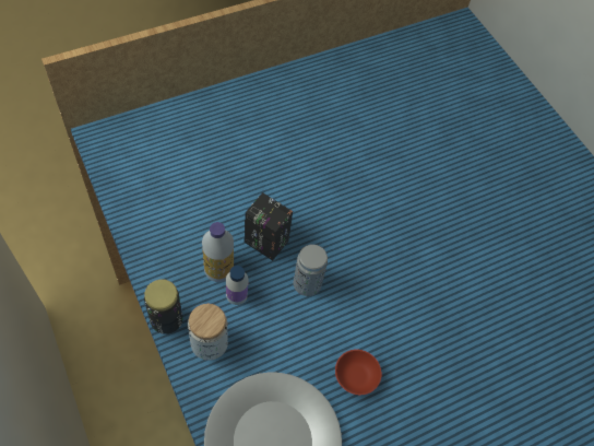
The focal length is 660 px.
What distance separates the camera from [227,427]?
1.273 metres

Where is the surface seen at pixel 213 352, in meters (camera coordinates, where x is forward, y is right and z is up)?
(1.307, -0.166, -0.256)

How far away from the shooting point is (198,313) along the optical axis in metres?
1.264

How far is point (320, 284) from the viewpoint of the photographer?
141.0cm

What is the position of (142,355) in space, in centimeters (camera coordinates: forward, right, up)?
(224.0, -52.5, -45.1)

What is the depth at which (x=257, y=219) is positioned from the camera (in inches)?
54.17

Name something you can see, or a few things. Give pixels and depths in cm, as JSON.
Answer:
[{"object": "bottle", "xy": [217, 253], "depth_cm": 133.1}, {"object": "jar", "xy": [310, 270], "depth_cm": 133.4}]

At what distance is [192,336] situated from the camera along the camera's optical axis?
1.260 m

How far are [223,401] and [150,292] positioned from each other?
0.257 metres

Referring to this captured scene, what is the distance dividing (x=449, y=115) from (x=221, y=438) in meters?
0.997

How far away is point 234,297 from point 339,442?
1.168ft

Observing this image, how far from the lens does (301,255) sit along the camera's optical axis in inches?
52.74

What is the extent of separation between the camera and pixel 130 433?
2.107 metres

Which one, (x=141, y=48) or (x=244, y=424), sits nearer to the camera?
(x=244, y=424)

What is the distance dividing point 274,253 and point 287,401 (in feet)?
1.053

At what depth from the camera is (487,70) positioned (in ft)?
6.005
